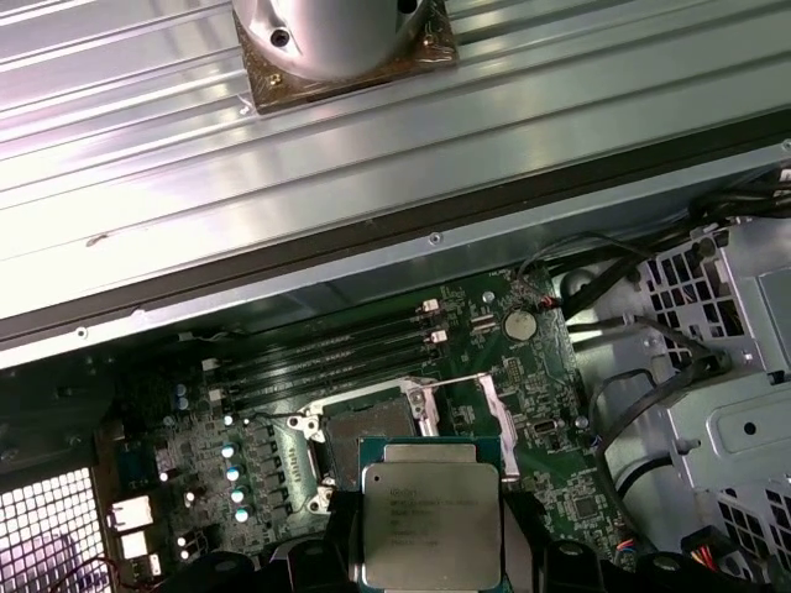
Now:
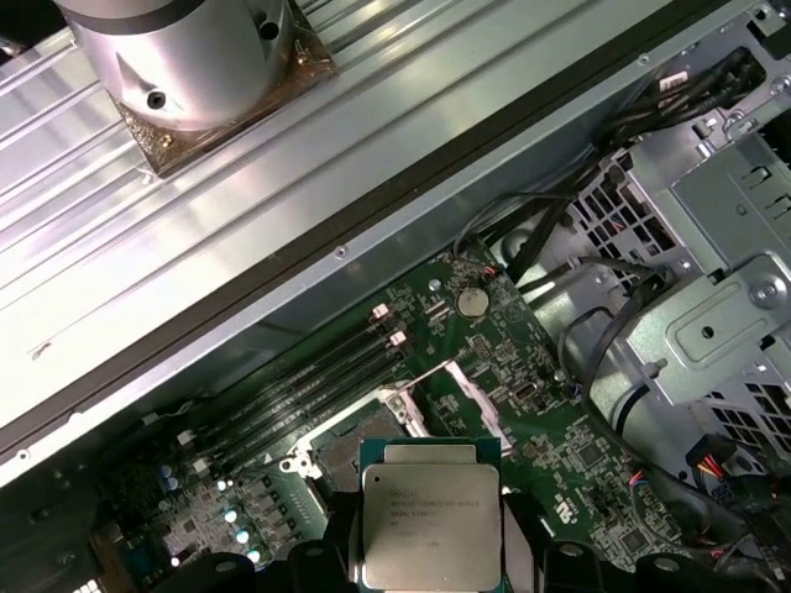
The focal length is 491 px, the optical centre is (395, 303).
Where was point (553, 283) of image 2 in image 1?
[600, 332]
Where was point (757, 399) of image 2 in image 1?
[772, 508]
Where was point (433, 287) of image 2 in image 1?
[486, 298]
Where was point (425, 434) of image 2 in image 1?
[435, 434]
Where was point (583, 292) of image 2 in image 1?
[628, 350]
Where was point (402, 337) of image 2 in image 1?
[443, 337]
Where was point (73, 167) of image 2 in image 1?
[180, 77]
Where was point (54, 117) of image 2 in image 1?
[177, 25]
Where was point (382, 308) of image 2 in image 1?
[433, 303]
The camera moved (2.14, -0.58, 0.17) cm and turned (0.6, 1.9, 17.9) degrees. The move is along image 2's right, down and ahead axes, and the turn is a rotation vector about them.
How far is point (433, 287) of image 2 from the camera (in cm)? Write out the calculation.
Same point in image 1: (486, 298)
Lens distortion: small
Without the rotation = (486, 298) rotated by (-0.6, -1.9, -17.9) degrees = (464, 278)
Parallax in x = 464 - 433 = 31 px
Pixels from centre = 464 - 395 = 69 px
Depth = (focal length * move right - pixels from centre * move ahead) / parallax = (491 * 2.14 - 69 * 0.17) / 31 = (1050.74 - 11.73) / 31 = 1039.01 / 31 = 33.5 cm
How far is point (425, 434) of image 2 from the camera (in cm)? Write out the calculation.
Same point in image 1: (435, 434)
Lens distortion: small
Without the rotation = (435, 434) rotated by (-0.6, -1.9, -17.9) degrees = (458, 423)
Parallax in x = 458 - 425 = 33 px
Pixels from centre = 458 - 395 = 63 px
Depth = (focal length * move right - pixels from centre * move ahead) / parallax = (491 * 2.14 - 63 * 0.17) / 33 = (1050.74 - 10.71) / 33 = 1040.03 / 33 = 31.5 cm
